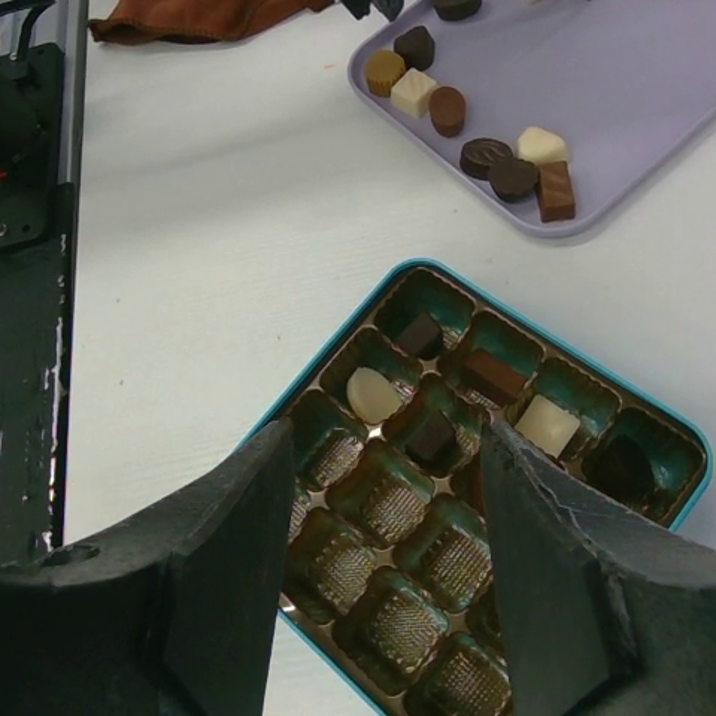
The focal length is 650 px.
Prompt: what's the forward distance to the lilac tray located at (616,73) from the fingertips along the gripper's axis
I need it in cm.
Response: 34 cm

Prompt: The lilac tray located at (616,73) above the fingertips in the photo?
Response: Yes

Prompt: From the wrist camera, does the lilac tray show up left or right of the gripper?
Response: Right

